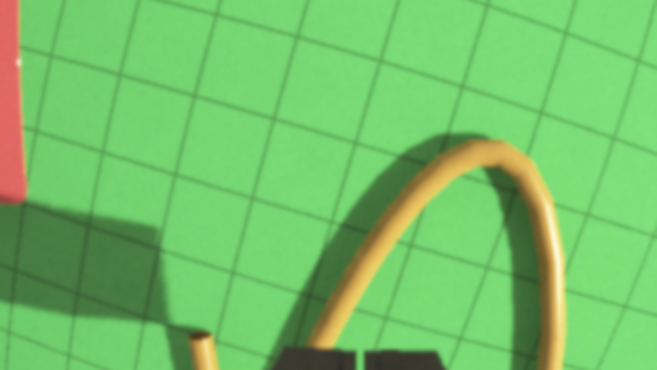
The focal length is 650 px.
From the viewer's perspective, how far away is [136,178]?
139mm

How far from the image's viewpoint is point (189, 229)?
0.140 m

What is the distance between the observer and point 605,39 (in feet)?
0.412

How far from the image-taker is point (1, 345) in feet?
0.493

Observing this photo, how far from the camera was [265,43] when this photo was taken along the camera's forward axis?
13.1 centimetres

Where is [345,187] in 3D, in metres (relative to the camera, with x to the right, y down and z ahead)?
(0.004, 0.000, 0.136)

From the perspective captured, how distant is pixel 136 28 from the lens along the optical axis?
132mm

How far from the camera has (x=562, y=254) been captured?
0.431 ft

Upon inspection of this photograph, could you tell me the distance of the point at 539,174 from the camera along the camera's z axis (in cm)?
13.2

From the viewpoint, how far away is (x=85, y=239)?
0.142 m
